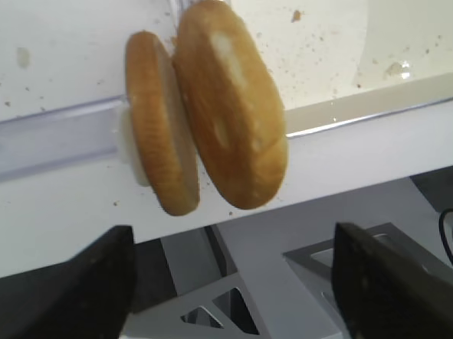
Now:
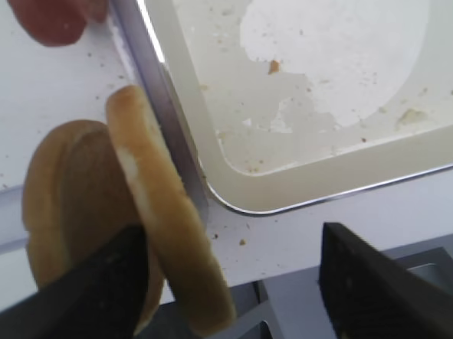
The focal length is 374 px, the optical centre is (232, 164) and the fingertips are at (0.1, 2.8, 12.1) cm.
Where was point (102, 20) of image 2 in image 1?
out of view
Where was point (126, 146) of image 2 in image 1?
[221, 30]
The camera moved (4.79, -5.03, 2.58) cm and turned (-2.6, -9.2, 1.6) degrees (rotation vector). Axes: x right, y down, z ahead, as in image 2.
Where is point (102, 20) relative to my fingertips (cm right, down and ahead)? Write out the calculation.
Same point in image 1: out of view, so can't triangulate
Estimated depth ≈ 14.0 cm
Right of the camera = (x - centre x) × depth / focal length = (102 - 232) × 14.0 / 374 = -4.9 cm
Down from the camera = (y - centre y) × depth / focal length = (20 - 164) × 14.0 / 374 = -5.4 cm
Offset = (right, down, depth) - fingertips = (-4.9, -5.4, 14.0) - (0.1, 2.8, 12.1) = (-5.0, -8.2, 1.9) cm
If I closed now, would that point be between the fingertips? no
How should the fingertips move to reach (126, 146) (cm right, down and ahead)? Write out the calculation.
Same point in image 1: (221, 30)
Lens distortion: small
Without the rotation = (221, 30) rotated by (2.6, 9.2, -1.6) degrees = (278, 9)
Parallax in x = 278 - 126 = 152 px
Pixels from centre = 278 - 232 = 46 px
Depth = (focal length × move right - pixels from centre × move ahead) / parallax = (374 × 4.79 - 46 × 2.58) / 152 = (1791.46 - 118.68) / 152 = 1672.78 / 152 = 11.0 cm
Right of the camera = (x - centre x) × depth / focal length = (126 - 232) × 11.0 / 374 = -3.1 cm
Down from the camera = (y - centre y) × depth / focal length = (146 - 164) × 11.0 / 374 = -0.5 cm
Offset = (right, down, depth) - fingertips = (-3.1, -0.5, 11.0) - (0.1, 2.8, 12.1) = (-3.2, -3.3, -1.1) cm
If I closed now, would that point be between the fingertips? no
